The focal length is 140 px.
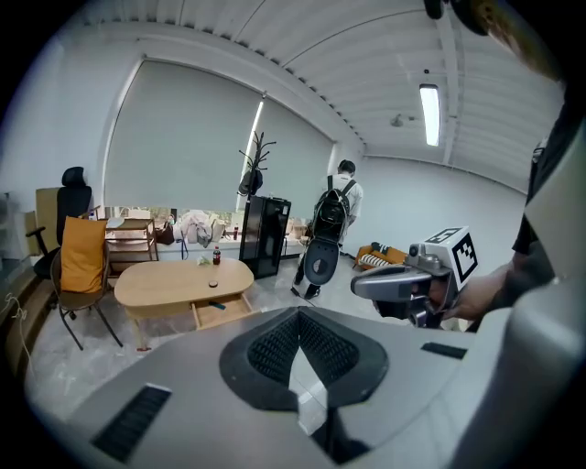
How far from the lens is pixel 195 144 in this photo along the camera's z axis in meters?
1.263

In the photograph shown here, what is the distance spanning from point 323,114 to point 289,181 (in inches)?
52.57

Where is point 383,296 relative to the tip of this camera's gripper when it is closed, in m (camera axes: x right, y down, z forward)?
(0.106, 0.025, 0.042)

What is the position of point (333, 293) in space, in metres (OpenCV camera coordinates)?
(0.548, 0.804, 1.802)

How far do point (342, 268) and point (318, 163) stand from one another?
215.4 centimetres

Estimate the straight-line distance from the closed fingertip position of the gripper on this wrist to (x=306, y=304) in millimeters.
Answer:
1582

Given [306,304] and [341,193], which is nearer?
[341,193]

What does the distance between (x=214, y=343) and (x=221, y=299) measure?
3.284 feet

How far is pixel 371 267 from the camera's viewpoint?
7.990 ft

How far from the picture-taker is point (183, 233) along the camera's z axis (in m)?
1.403

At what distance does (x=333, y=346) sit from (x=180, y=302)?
3.009 feet

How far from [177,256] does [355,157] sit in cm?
390.3

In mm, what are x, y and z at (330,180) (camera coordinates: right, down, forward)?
(344, -515, 1223)

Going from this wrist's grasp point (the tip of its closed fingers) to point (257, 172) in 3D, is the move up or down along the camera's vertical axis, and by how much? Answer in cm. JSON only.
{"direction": "up", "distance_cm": 73.9}

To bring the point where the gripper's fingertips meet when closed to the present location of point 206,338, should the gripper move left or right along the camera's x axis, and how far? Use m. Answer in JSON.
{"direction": "left", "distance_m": 0.059}

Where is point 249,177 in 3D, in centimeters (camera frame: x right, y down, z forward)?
(-48.4, -63.5, 139.2)

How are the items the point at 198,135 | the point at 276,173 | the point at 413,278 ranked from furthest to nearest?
the point at 276,173, the point at 198,135, the point at 413,278

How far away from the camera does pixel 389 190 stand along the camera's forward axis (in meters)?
2.711

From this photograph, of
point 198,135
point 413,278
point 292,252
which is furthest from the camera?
point 292,252

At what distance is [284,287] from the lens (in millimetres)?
1739

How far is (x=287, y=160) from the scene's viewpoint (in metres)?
2.084

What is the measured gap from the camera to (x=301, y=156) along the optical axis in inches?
87.29

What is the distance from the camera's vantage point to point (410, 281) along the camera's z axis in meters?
0.137

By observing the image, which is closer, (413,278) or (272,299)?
(413,278)

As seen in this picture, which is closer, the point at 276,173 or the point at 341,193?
the point at 341,193

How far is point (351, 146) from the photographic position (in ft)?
8.721

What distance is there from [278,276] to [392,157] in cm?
343.1
